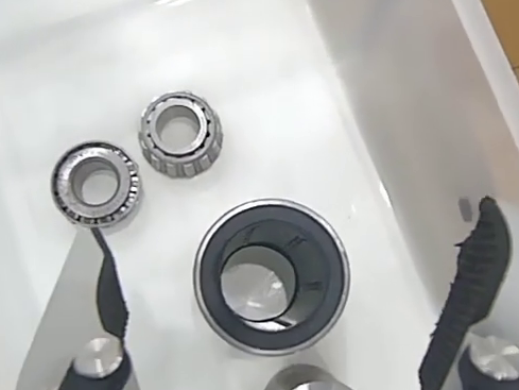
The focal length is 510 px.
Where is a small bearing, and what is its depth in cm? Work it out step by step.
Location: (100, 184)
Edges: (53, 174), (139, 194)
Apparent span = sqrt((139 - 53)^2 + (194 - 174)^2) = 88 px
Physical span ≈ 3.7 cm
Depth = focal length * physical span / apparent span = 510 * 3.7 / 88 = 21.4 cm
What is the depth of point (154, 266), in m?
0.23
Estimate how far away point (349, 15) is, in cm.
23.0
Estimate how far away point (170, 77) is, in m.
0.24
